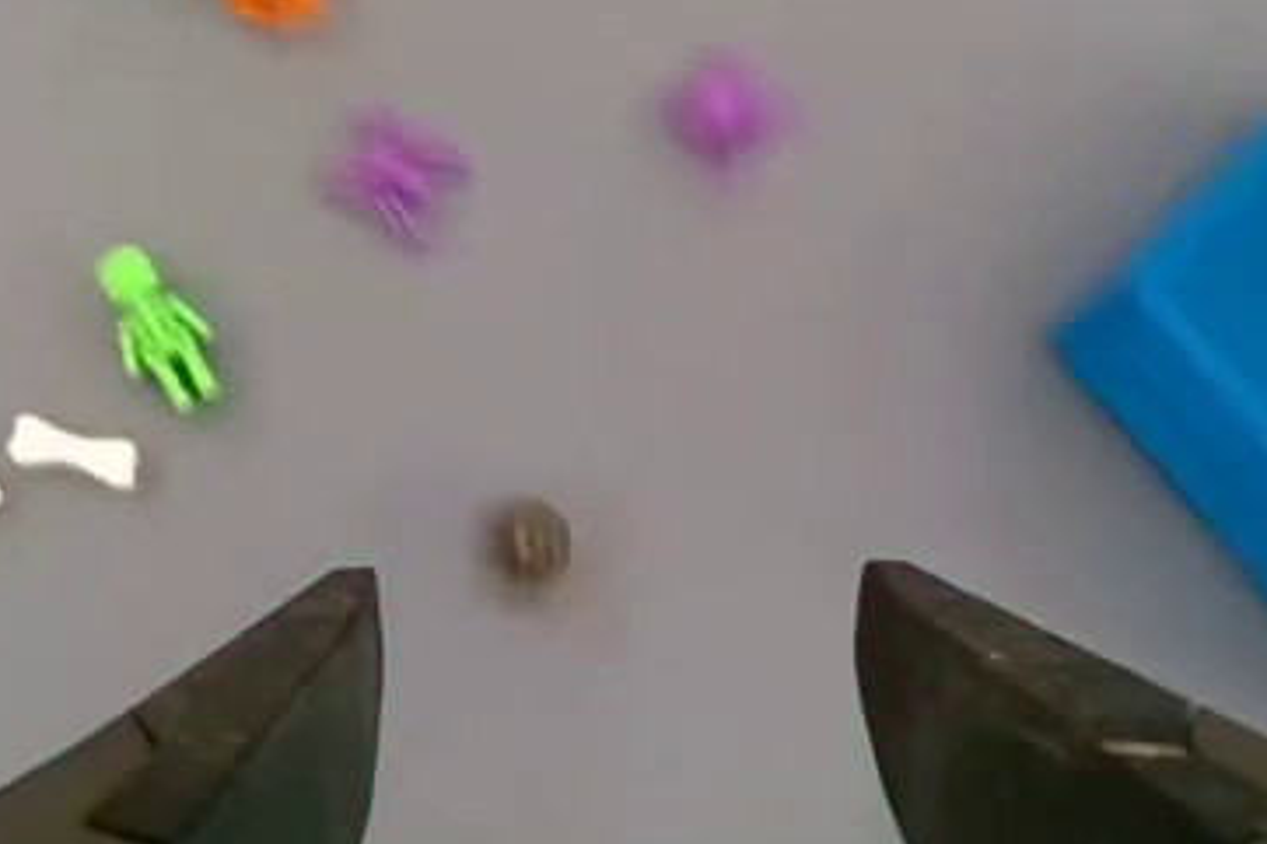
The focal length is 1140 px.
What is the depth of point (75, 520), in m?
0.236
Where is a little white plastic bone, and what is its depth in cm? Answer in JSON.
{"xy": [43, 446], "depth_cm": 23.3}
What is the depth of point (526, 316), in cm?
25.0
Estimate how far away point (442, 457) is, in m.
0.246
